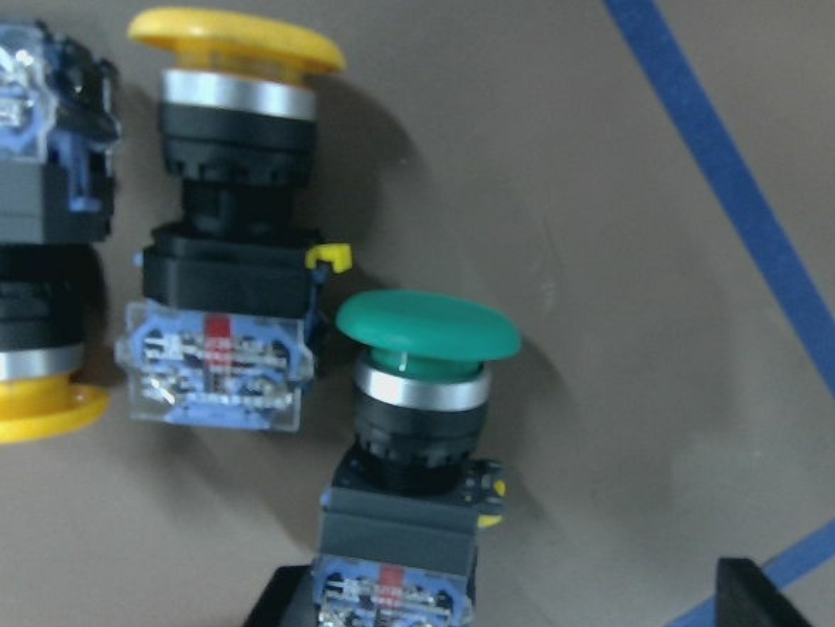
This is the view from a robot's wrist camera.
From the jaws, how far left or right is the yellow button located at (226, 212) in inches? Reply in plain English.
Probably 2.2 inches left.

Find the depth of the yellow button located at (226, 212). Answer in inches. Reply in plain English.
About 4.9 inches.

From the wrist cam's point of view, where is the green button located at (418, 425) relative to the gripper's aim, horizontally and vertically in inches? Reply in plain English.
Shift 0.8 inches left and 1.7 inches up.

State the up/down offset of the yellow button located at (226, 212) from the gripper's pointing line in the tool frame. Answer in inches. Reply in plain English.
3.4 inches up relative to the gripper axis.

